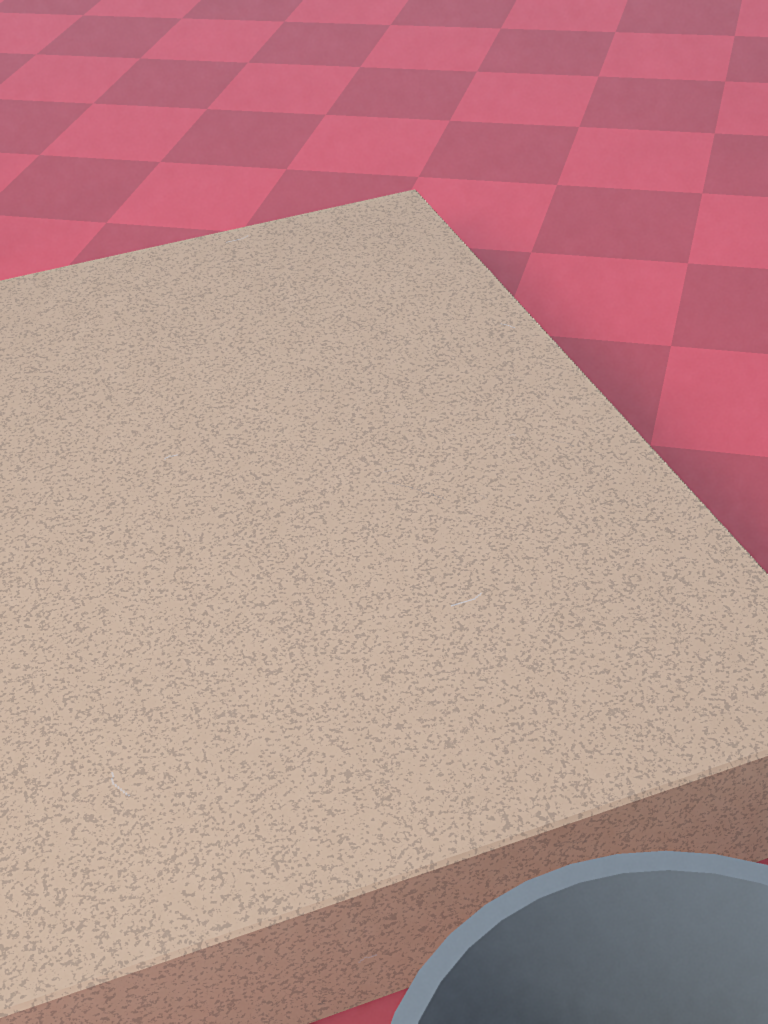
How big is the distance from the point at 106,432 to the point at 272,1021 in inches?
6.14

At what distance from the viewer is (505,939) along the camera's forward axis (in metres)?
0.176

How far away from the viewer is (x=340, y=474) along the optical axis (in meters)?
0.332

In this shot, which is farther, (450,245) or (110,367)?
(450,245)

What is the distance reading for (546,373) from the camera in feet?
1.181

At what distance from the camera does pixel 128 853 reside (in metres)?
0.248

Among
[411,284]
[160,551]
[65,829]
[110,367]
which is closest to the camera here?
[65,829]

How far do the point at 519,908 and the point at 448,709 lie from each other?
0.316 ft

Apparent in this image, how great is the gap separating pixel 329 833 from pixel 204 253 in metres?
0.223

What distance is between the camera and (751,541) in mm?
354

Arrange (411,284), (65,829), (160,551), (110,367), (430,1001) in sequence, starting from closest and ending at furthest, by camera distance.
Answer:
(430,1001), (65,829), (160,551), (110,367), (411,284)

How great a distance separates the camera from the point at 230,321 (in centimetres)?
39.0

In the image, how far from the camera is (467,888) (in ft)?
0.817

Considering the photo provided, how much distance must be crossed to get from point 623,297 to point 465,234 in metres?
0.068

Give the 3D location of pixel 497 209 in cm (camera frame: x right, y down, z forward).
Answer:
(4.0, -10.7, 50.4)

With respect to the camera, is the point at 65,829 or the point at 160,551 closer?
the point at 65,829

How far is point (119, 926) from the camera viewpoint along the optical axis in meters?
0.236

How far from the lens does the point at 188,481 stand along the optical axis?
33.3cm

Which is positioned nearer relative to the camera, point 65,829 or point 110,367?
point 65,829

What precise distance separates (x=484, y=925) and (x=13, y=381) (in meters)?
0.242

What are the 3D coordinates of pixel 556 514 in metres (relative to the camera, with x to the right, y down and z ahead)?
(0.038, 0.001, 0.315)

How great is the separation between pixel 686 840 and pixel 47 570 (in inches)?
5.73

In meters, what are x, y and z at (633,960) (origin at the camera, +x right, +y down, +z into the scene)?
(0.033, 0.058, 0.186)
